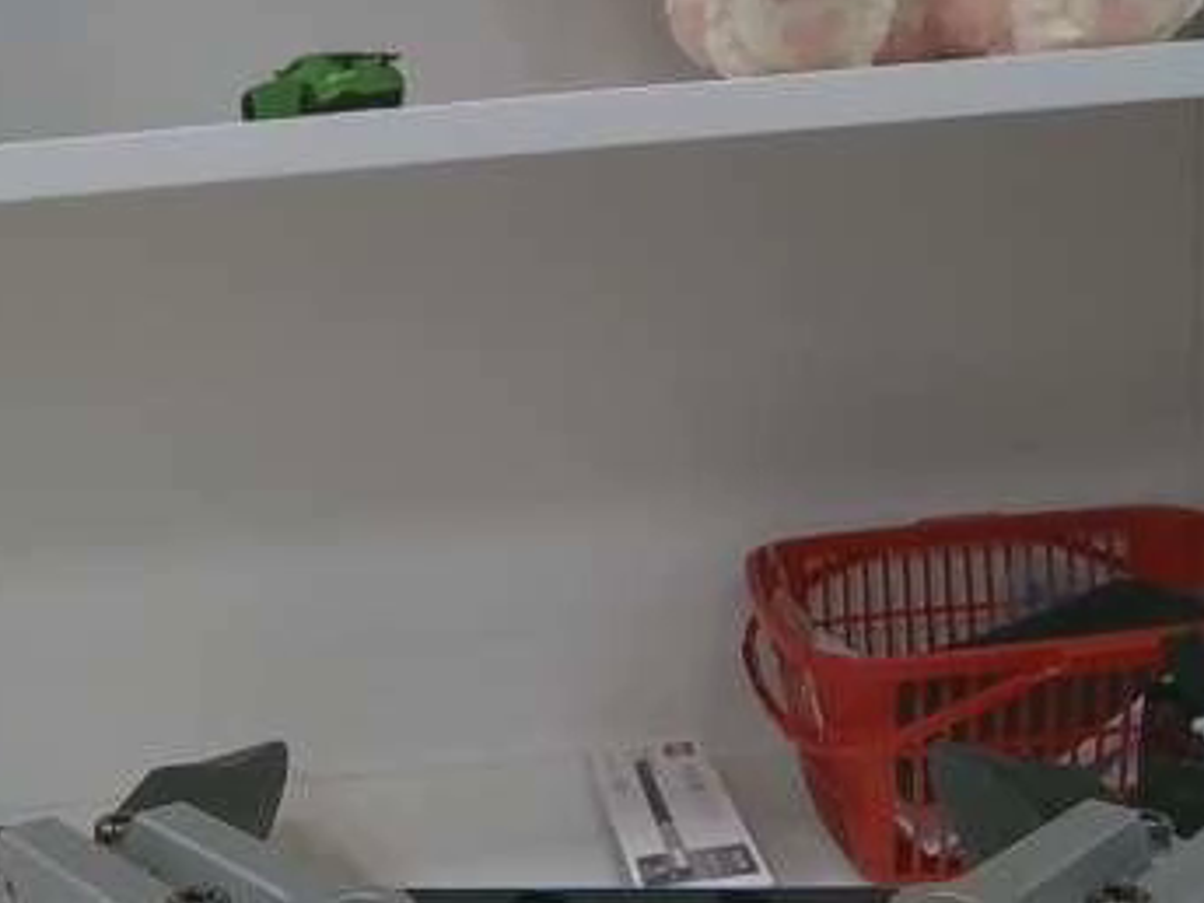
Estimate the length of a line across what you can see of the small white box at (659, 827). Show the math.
Physical size: about 5.9 cm
Endpoints: (616, 842), (733, 803)
Size in pixels = sqrt((733 - 616)^2 + (842 - 803)^2) = 123 px
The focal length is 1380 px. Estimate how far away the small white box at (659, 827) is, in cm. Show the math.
Distance = focal length * physical size / size in pixels = 1380 * 5.9 / 123 = 66.2 cm
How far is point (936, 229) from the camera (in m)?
0.695
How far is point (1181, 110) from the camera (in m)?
0.686
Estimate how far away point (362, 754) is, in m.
0.748
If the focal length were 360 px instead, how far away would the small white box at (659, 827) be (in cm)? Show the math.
Distance = focal length * physical size / size in pixels = 360 * 5.9 / 123 = 17.3 cm
